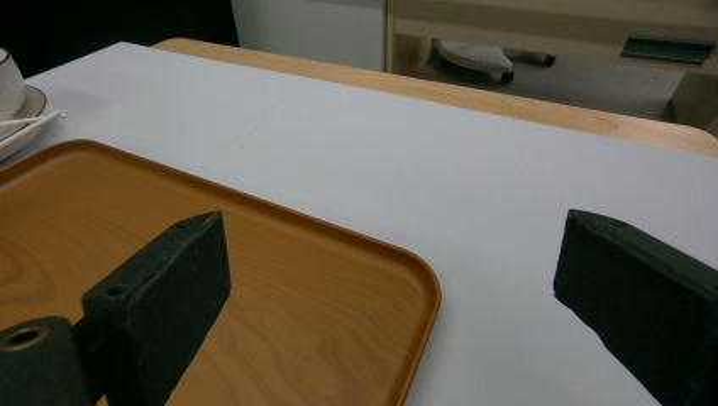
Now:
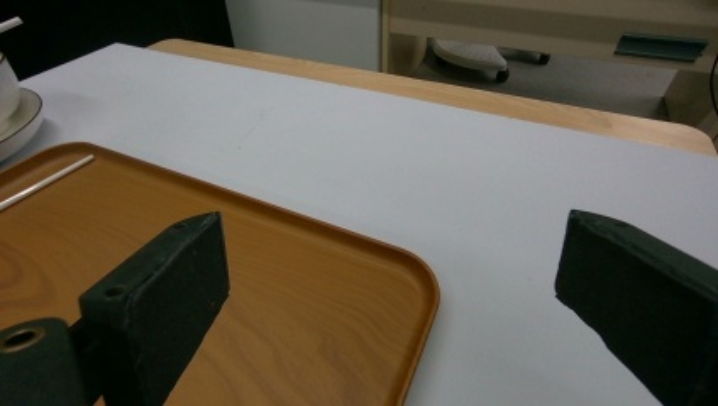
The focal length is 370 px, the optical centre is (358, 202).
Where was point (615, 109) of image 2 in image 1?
[621, 111]
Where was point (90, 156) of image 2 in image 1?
[93, 153]
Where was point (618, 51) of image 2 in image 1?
[625, 53]
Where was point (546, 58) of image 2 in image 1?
[551, 60]
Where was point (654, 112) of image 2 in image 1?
[661, 114]
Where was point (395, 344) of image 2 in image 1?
[395, 345]
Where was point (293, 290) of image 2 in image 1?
[294, 289]
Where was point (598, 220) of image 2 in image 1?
on the gripper
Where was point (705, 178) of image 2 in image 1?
[712, 181]
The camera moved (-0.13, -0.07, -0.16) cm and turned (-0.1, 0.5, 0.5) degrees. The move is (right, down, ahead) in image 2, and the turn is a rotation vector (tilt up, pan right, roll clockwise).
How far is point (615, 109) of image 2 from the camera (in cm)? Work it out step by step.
Match in image 1: (621, 111)
Lens distortion: small
With the camera's turn undone = (621, 111) rotated by (0.1, -0.5, -0.5) degrees = (615, 109)
Shift in x = 615 - 615 = 0 px, too small to triangulate
Depth: about 147.8 cm
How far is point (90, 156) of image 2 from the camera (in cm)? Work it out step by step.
Match in image 1: (93, 153)
Lens distortion: small
With the camera's turn undone = (93, 153) rotated by (0.1, -0.5, -0.5) degrees = (88, 154)
Shift in x = 88 - 90 = -2 px, too small to triangulate
Depth: about 34.2 cm
